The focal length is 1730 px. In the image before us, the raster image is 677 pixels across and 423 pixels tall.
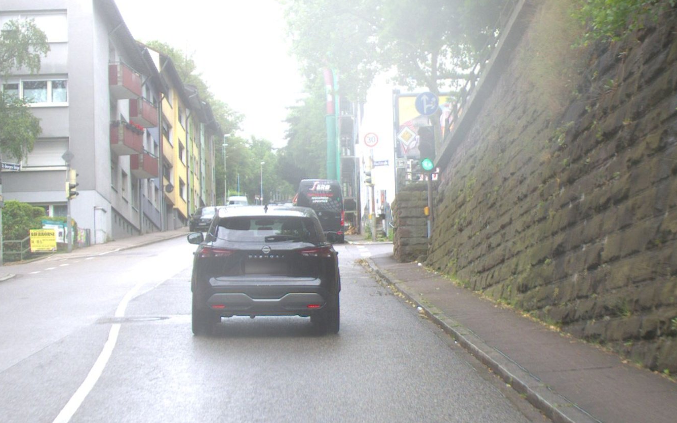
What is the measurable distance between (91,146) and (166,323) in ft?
172

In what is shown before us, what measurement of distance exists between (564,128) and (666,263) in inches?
293

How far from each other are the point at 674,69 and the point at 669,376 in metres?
3.46

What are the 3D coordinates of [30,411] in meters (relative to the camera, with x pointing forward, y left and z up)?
(13.72, 2.45, -1.58)

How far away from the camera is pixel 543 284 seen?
22.8 metres

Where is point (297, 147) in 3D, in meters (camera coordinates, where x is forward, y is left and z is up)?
(20.41, 0.48, 0.74)

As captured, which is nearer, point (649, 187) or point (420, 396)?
point (420, 396)

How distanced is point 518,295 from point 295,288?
583cm

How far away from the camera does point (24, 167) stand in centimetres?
7549

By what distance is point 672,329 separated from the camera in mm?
14654

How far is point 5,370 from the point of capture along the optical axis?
17345mm

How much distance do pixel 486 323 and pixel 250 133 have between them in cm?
417

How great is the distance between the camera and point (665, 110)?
16.5m

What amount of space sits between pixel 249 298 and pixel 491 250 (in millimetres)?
10806

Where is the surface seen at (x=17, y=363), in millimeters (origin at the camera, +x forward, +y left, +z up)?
(17860, 3311, -1564)

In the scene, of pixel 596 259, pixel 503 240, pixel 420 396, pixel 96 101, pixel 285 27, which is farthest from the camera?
pixel 96 101

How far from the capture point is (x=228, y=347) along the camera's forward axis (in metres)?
20.2

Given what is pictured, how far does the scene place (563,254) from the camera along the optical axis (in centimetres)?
2147

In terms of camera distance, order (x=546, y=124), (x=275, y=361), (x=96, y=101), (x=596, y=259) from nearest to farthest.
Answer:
(x=275, y=361)
(x=596, y=259)
(x=546, y=124)
(x=96, y=101)

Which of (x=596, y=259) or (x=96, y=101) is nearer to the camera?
(x=596, y=259)

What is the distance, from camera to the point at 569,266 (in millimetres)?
21114

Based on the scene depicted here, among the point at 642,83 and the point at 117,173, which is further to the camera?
the point at 117,173

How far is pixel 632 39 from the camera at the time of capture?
19191 mm
